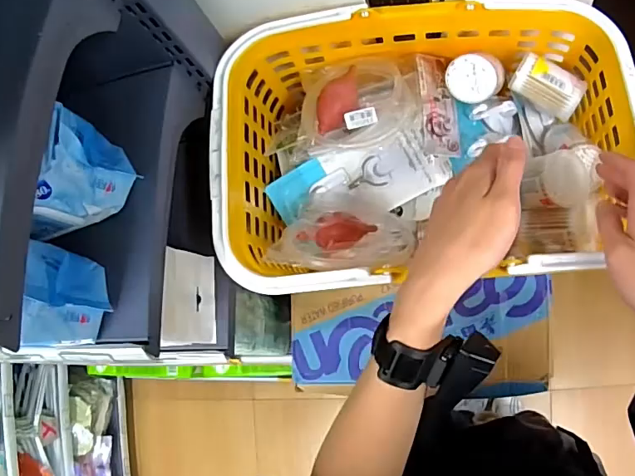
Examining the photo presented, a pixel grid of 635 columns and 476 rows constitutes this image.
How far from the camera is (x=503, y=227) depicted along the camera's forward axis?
1.149 ft

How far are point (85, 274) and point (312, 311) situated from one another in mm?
436

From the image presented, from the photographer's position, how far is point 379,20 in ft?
1.716

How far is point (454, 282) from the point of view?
0.354 metres

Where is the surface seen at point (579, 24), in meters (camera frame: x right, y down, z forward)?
(0.273, -0.247, 0.478)

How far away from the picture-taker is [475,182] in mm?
378

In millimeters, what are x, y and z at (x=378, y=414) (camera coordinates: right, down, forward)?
(46, 136, 379)

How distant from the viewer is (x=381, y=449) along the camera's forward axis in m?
0.383

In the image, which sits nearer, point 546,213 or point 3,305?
point 3,305

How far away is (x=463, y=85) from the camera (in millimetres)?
520

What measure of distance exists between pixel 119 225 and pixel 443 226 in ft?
0.947

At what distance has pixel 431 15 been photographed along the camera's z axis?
510 mm

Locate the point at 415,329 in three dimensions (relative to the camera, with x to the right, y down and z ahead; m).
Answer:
(0.070, 0.065, 0.361)

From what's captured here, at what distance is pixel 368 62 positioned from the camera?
22.37 inches

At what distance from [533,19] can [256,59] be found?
0.306 metres

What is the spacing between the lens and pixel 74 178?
39.5cm

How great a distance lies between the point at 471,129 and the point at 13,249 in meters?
0.465

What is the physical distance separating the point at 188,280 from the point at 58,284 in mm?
205

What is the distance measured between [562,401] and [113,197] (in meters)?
1.479
